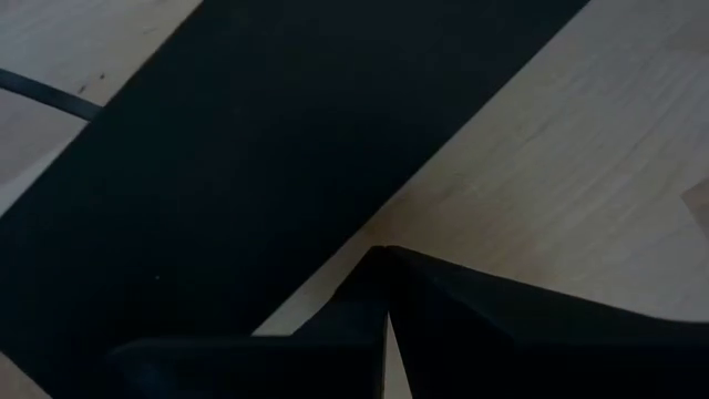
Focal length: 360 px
Prompt: Estimate the camera's range to pixel (106, 119).
(A) 22 cm (B) 11 cm (C) 3 cm (D) 6 cm
Response: (B)

Prompt: From the camera, how far is pixel (139, 192)?
(A) 12 cm (B) 8 cm (C) 18 cm
Response: (A)

Prompt: What's the distance to pixel (238, 282) from the camera position?
(A) 12 cm (B) 23 cm (C) 6 cm
Response: (A)

Prompt: depth of pixel (255, 60)
(A) 11 cm (B) 21 cm
Response: (A)

Prompt: Not the pixel distance, the real one: how far is pixel (106, 119) from pixel (255, 60)?
(A) 11 cm (B) 5 cm
Response: (B)

Prompt: Camera distance of pixel (300, 31)?
(A) 11 cm (B) 4 cm (C) 7 cm
Response: (A)

Prompt: Could you check if pixel (441, 274) is closer to the camera than 5 cm?
(A) No (B) Yes
Response: (A)

Prompt: the depth at pixel (418, 242)?
(A) 20 cm (B) 12 cm (C) 56 cm (D) 33 cm
Response: (B)

